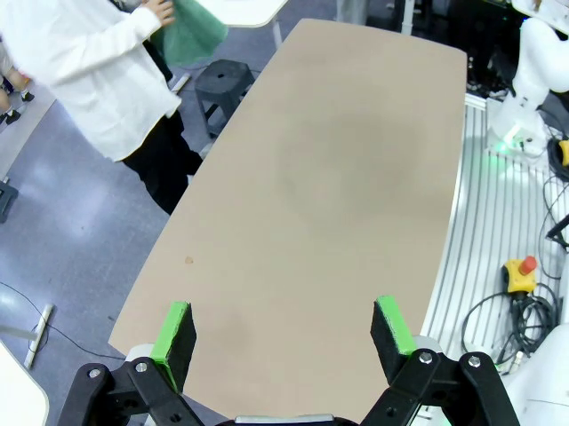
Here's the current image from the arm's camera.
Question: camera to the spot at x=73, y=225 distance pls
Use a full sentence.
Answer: Measured from the camera, the spot at x=73, y=225 is 191.0 cm away.

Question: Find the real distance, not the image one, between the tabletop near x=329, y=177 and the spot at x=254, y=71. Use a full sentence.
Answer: A straight line from the tabletop near x=329, y=177 to the spot at x=254, y=71 would be 186.6 cm long.

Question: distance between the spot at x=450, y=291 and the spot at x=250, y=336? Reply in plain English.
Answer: Straight-line distance, the spot at x=450, y=291 to the spot at x=250, y=336: 48.7 cm.

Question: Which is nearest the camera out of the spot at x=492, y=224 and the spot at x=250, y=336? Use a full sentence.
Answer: From the camera's viewpoint, the closer of the spot at x=492, y=224 and the spot at x=250, y=336 is the spot at x=250, y=336.

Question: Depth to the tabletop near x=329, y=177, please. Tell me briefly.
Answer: The tabletop near x=329, y=177 sits 71.8 cm from the camera.

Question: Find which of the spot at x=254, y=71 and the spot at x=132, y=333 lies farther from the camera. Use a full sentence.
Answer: Comparing how far the spot at x=254, y=71 and the spot at x=132, y=333 are from the camera, the farther is the spot at x=254, y=71.

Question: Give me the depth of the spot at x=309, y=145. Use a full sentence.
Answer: The spot at x=309, y=145 lies at roughly 76.5 cm from the camera.

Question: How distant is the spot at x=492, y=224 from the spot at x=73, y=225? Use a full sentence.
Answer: The spot at x=492, y=224 lies at a distance from the spot at x=73, y=225 of about 233.0 cm.

